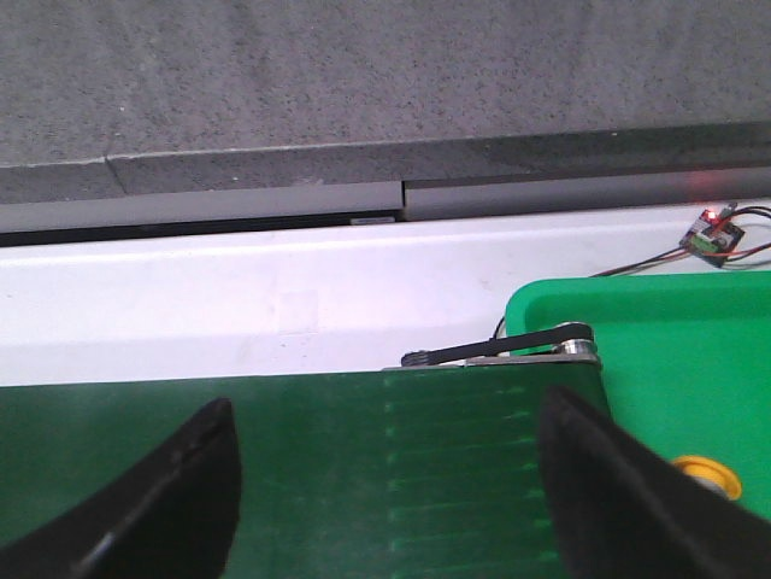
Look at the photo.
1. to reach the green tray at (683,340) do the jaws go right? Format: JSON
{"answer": true}
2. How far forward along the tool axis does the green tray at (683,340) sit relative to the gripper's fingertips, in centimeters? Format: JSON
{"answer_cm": 28.8}
